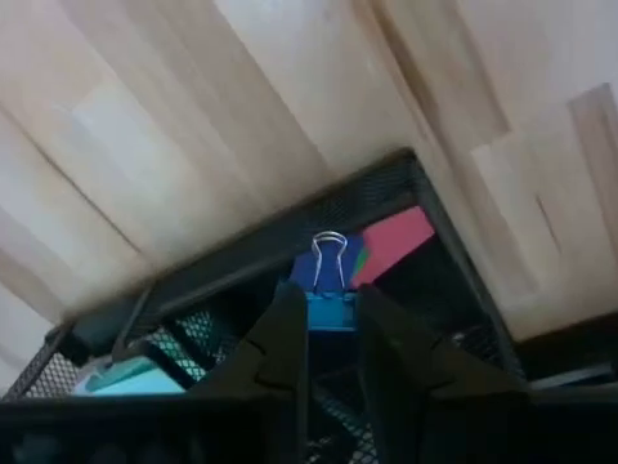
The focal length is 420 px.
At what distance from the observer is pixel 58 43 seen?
0.449ft

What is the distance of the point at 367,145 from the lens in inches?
5.70

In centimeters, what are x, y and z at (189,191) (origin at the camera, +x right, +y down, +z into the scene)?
(-4.7, -1.6, 16.3)

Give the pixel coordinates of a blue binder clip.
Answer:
[323, 273]

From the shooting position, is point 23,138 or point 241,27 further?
point 23,138

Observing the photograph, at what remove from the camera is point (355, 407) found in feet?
0.582

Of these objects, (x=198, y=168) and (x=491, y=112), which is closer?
(x=491, y=112)

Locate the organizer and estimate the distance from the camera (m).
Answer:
(404,174), 0.136 m

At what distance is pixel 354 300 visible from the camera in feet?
0.342

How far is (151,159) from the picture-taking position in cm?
15.7

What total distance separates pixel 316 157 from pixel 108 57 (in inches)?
3.05

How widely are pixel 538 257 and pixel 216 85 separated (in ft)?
0.439

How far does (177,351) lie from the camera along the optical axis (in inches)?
6.11

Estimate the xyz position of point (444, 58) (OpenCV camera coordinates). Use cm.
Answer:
(4.1, -5.2, 12.7)

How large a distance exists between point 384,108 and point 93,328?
179 millimetres

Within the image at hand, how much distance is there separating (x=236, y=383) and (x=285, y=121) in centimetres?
10.2

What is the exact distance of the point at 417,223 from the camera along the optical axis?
0.143 meters

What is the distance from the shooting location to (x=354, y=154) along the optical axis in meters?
0.147
